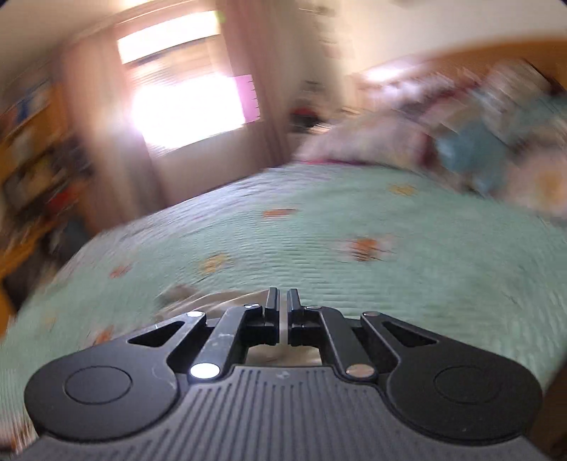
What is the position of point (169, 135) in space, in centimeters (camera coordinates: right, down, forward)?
(-114.6, -94.6, 235.9)

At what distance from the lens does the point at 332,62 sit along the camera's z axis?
1.914m

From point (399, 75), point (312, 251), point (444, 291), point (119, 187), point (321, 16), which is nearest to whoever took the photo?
point (444, 291)

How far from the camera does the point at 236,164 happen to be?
96.82 inches

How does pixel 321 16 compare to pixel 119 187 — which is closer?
pixel 321 16

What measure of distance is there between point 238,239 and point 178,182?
1896 millimetres

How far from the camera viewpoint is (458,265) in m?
0.345

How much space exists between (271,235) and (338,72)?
188.7cm

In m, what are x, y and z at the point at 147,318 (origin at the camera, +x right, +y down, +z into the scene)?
(-0.268, 0.172, 0.450)

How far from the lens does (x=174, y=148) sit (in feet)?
7.457

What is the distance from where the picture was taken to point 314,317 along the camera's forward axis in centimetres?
9.7

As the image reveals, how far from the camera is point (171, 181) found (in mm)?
2306

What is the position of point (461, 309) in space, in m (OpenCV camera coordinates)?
(0.221, 0.099, 0.268)

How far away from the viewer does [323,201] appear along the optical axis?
2.648 feet

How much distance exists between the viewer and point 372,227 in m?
0.551

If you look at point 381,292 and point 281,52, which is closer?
point 381,292

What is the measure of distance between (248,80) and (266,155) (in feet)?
2.511

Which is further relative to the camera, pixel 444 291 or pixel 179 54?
pixel 179 54

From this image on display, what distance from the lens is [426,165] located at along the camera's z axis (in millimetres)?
717

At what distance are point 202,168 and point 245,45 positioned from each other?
1295 millimetres

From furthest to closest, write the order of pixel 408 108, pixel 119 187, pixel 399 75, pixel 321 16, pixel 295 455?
pixel 119 187 → pixel 321 16 → pixel 399 75 → pixel 408 108 → pixel 295 455

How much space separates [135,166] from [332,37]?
6.758 feet

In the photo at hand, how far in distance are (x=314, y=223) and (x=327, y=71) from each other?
1987 millimetres
